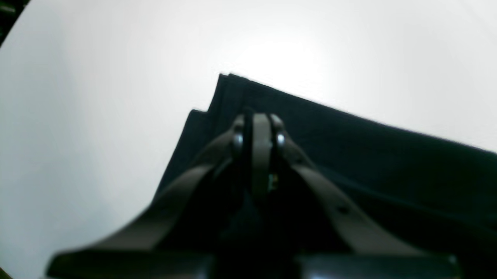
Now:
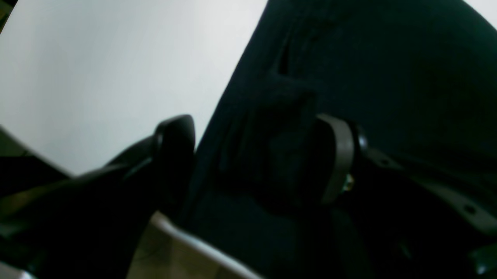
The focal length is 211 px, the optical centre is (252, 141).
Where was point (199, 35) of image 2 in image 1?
[109, 156]
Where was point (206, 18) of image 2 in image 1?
[114, 143]
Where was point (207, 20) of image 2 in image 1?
[115, 144]
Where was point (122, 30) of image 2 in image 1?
[45, 158]
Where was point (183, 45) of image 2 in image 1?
[96, 165]
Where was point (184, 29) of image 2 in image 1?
[96, 153]
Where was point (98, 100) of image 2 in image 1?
[22, 216]
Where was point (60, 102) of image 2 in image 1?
out of view
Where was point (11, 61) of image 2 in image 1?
out of view
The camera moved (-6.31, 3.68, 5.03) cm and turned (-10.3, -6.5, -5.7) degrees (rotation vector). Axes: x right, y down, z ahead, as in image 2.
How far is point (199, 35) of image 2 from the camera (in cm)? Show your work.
Match in image 1: (109, 156)
Lens distortion: small
Corrected for the turn = (109, 156) rotated by (10.3, 6.5, 5.7) degrees = (142, 106)
Shift in y = 106 - 35 = 71 px
Pixels from centre = 106 - 141 = -35 px
Depth = (focal length * move down - pixels from centre * move ahead) / shift = (211 * 3.68 - (-35) * 5.03) / 71 = (776.48 - (-176.05)) / 71 = 952.53 / 71 = 13.4 cm
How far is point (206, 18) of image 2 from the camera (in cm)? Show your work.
Match in image 1: (114, 143)
Lens distortion: small
Corrected for the turn = (114, 143) rotated by (10.3, 6.5, 5.7) degrees = (146, 94)
Shift in y = 94 - 18 = 76 px
Pixels from centre = 94 - 141 = -47 px
Depth = (focal length * move down - pixels from centre * move ahead) / shift = (211 * 3.68 - (-47) * 5.03) / 76 = (776.48 - (-236.41)) / 76 = 1012.89 / 76 = 13.3 cm
